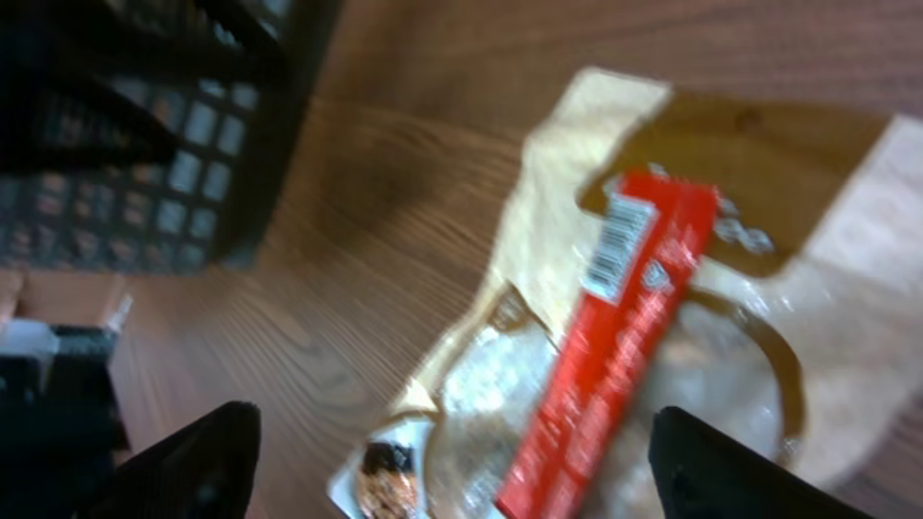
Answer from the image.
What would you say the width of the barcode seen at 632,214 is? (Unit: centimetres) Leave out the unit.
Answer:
1.2
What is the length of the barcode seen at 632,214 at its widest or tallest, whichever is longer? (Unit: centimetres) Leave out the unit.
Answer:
3.3
